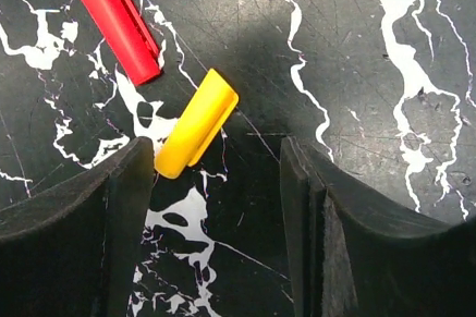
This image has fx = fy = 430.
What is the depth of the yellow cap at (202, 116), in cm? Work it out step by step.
Actual size ≈ 4.1 cm
Opposite edges: (163, 176), (226, 82)
Size in pixels = √((226 - 163)² + (176 - 82)²) = 113 px
Depth = focal length × actual size / size in pixels = 430 × 4.1 / 113 = 15.6 cm
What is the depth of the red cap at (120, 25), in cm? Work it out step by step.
Actual size ≈ 1.4 cm
Opposite edges: (104, 35), (139, 14)
Size in pixels = √((139 - 104)² + (35 - 14)²) = 41 px
Depth = focal length × actual size / size in pixels = 430 × 1.4 / 41 = 14.7 cm
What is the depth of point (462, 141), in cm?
15.6
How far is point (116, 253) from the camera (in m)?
0.10
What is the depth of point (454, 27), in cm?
15.1
